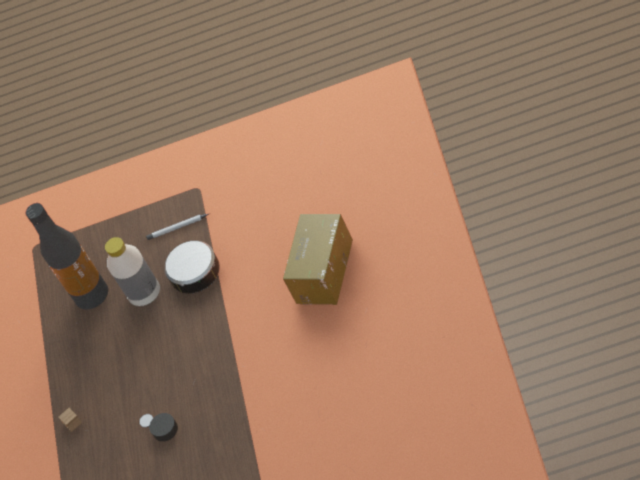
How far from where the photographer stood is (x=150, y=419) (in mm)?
2881

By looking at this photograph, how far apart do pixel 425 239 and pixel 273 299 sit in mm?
257

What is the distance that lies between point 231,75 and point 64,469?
1.656 meters

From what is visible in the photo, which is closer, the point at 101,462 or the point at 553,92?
the point at 101,462

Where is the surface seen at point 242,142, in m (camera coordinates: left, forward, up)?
(0.131, 3.172, 0.165)

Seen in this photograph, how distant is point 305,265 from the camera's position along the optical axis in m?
2.882

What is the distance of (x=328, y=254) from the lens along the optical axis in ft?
9.453

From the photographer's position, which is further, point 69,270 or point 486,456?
point 69,270

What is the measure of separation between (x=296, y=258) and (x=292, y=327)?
10.8 cm

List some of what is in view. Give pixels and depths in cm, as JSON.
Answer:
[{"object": "cap", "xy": [163, 427], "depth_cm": 284.5}]

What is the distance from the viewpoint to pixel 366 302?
2.896m

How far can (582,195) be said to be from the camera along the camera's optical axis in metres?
3.847

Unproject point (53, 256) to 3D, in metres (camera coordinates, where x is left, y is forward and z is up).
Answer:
(0.418, 2.942, -0.026)

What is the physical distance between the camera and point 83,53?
4541 mm

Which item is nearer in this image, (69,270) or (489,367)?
(489,367)

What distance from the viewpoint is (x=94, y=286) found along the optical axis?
3.021 m

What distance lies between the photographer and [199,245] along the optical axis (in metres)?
3.016

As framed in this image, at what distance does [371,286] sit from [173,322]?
326mm
